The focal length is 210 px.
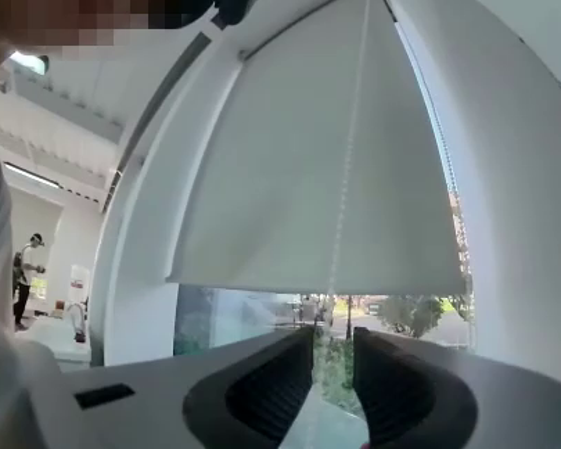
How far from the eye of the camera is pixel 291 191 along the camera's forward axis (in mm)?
390

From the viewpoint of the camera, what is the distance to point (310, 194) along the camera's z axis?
0.354 metres

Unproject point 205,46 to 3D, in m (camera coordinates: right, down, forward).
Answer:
(-0.535, -1.102, 1.112)

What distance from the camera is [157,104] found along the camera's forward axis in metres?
1.609

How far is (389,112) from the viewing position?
29.1 cm

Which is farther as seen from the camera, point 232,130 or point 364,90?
point 232,130

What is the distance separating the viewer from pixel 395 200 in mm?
247

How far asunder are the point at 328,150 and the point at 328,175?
2.16 inches

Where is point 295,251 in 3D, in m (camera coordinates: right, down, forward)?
(0.024, 0.044, 0.339)

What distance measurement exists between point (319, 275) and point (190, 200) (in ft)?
1.926

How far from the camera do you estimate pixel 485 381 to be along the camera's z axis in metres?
0.035

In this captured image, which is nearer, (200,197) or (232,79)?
(200,197)

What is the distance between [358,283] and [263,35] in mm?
1254

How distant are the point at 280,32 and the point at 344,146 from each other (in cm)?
98.0

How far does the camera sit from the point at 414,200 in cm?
22.7

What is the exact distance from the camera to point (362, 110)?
1.098ft
